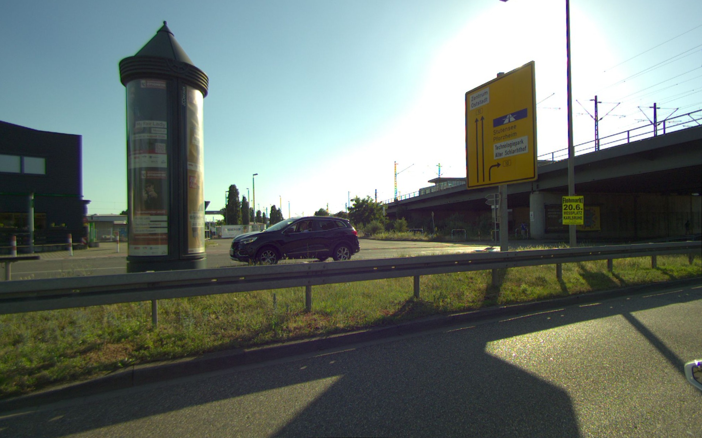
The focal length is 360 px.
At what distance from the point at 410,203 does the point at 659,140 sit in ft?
175

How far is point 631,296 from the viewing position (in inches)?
266

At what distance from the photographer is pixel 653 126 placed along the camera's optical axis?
77.0 feet

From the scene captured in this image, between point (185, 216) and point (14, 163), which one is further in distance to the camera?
point (14, 163)

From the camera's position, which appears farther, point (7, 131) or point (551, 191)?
point (551, 191)

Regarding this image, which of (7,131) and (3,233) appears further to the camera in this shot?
(7,131)

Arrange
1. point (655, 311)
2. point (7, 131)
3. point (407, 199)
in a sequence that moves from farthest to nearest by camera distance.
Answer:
point (407, 199) > point (7, 131) > point (655, 311)

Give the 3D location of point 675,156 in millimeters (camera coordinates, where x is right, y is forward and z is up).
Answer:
(21493, 24067, 4182)

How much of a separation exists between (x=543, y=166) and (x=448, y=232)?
37.7 ft

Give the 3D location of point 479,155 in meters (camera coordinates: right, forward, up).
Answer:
(3.88, 11.08, 1.96)

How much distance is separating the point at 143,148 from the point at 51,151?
22677mm

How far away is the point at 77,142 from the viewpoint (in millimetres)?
24288

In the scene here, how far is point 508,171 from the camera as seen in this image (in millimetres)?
10033

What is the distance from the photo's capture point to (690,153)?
76.0 feet

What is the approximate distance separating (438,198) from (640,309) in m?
57.1

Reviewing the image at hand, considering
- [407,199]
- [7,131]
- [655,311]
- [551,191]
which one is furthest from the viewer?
[407,199]

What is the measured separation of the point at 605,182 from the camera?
117 feet

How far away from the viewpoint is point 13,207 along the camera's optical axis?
72.8 feet

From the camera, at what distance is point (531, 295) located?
6.22m

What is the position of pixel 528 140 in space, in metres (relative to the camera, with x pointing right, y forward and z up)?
(4.60, 9.48, 2.07)

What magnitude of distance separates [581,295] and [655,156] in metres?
25.8

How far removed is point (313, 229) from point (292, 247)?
92cm

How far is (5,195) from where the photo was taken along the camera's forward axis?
21.9m
